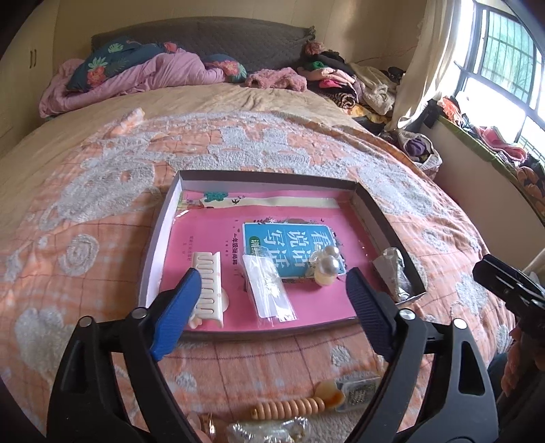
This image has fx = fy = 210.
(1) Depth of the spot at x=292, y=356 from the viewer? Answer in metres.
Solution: 0.162 m
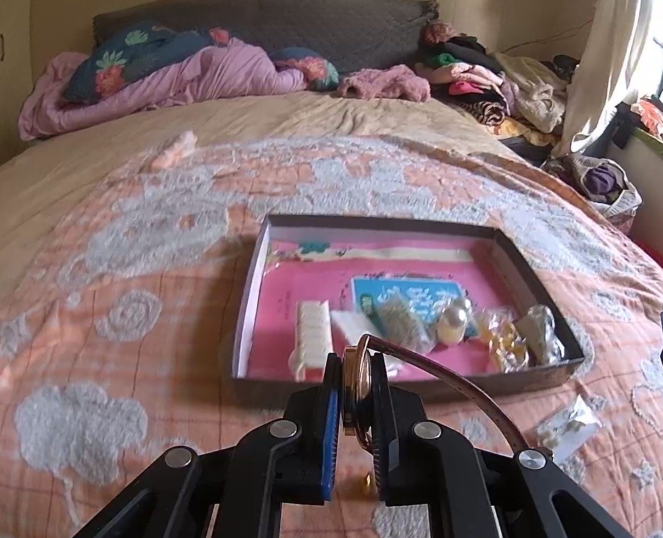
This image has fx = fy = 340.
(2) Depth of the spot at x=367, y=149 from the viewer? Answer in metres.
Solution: 0.711 m
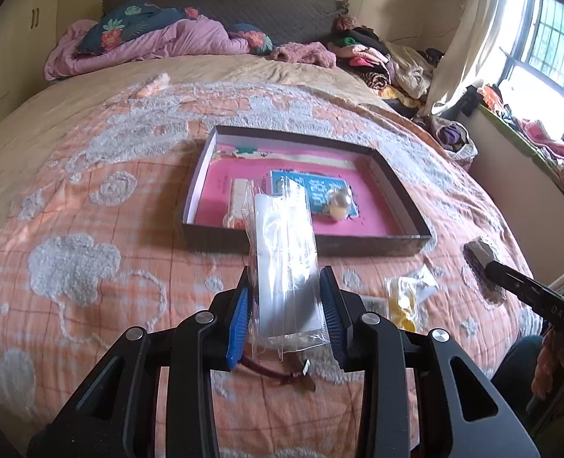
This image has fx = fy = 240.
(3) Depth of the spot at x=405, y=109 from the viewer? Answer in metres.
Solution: 1.445 m
